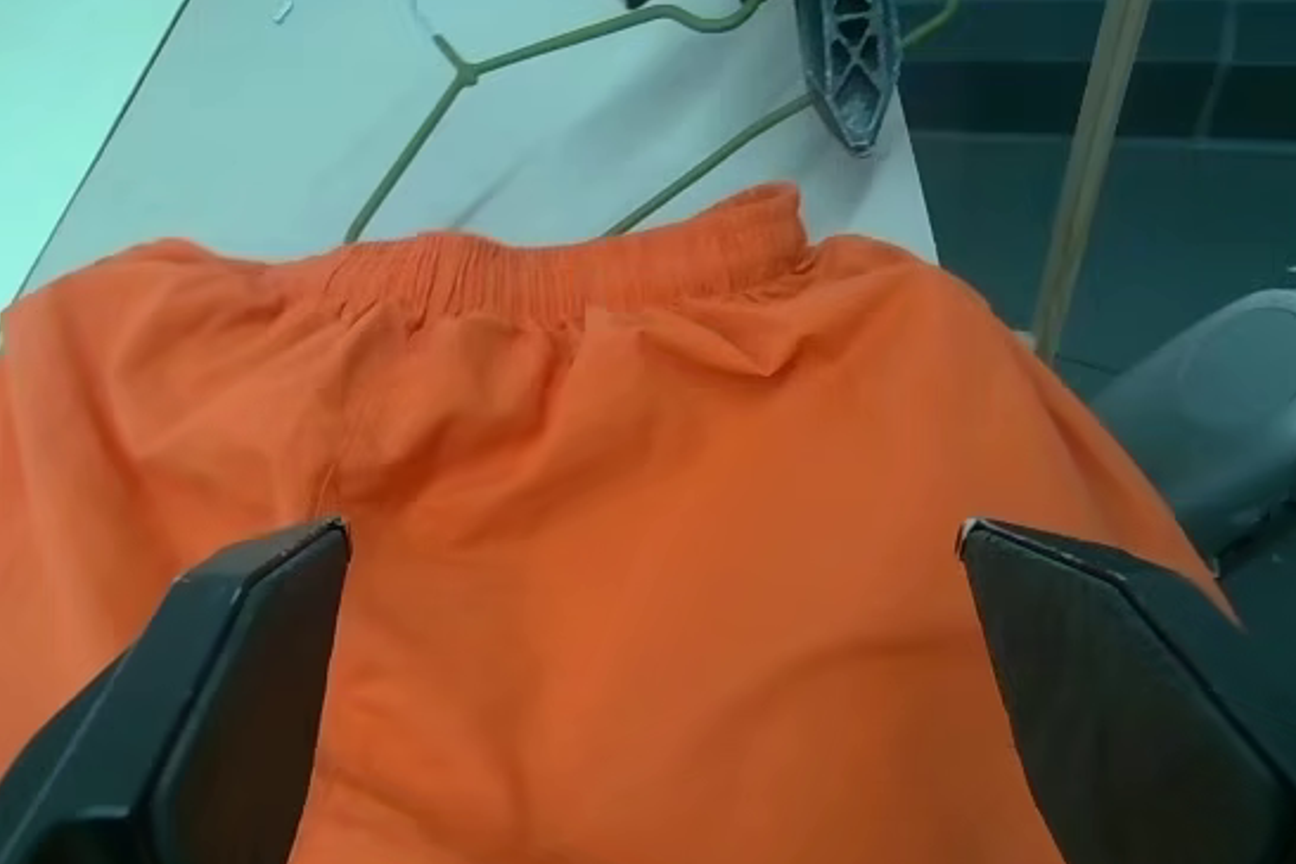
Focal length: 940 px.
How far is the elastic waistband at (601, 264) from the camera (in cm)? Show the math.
Real size ~ 13.8 cm
Opposite edges: (337, 302), (804, 236)
Apparent size = sqrt((804 - 337)**2 + (302 - 236)**2) = 472 px
Distance = focal length * real size / apparent size = 940 * 13.8 / 472 = 27.5 cm
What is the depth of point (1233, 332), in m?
0.378
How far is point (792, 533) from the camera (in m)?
0.225
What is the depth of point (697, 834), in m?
0.198
